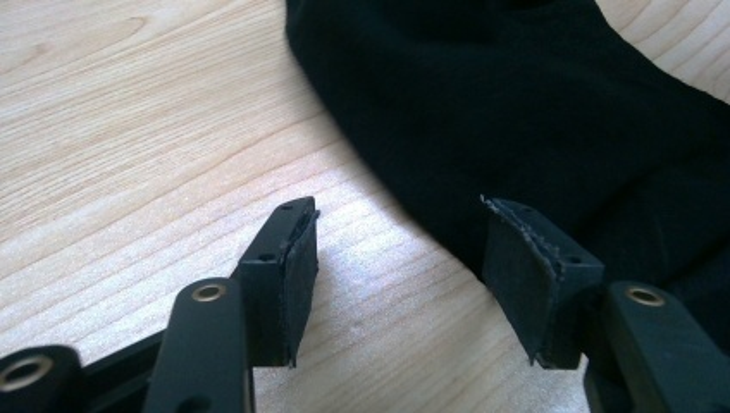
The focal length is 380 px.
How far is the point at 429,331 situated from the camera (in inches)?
3.92

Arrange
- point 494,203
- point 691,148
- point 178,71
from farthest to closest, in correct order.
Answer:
point 178,71 → point 691,148 → point 494,203

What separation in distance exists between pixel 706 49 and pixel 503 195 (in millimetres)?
139

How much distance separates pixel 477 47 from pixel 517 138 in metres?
0.05

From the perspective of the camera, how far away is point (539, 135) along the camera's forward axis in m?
0.12

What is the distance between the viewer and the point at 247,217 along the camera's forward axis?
0.385 feet

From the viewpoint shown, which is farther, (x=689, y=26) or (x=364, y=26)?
(x=689, y=26)

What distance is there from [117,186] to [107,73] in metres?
0.06

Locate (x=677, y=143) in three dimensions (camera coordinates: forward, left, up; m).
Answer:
(0.117, -0.099, 0.020)

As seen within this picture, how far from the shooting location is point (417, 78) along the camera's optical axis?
0.12 metres

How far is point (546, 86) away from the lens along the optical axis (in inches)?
5.04

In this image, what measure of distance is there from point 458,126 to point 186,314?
90 millimetres

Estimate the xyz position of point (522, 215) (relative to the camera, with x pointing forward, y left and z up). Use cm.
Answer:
(8.5, -3.6, -0.2)

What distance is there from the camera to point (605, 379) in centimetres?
6.2

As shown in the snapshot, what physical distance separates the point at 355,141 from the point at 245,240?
4.6cm

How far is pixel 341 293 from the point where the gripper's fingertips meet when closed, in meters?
0.03

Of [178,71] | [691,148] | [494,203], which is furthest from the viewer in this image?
[178,71]

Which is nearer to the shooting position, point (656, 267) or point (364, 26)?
point (656, 267)

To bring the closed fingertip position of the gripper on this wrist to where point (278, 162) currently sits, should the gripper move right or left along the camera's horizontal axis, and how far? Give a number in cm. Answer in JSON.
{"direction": "left", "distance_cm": 4.0}

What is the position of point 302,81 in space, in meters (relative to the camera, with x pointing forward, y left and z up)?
(0.148, 0.025, 0.050)

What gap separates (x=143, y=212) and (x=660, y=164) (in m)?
0.16

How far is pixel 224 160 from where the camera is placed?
12.9 cm

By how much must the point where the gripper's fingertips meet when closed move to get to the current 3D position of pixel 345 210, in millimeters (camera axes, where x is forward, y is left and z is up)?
(5, 16, 6)

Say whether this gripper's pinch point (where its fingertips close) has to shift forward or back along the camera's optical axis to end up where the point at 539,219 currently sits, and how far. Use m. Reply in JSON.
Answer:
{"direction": "back", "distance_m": 0.030}

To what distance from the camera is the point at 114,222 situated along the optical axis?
0.12 m

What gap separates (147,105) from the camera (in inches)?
5.61

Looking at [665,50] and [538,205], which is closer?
[538,205]
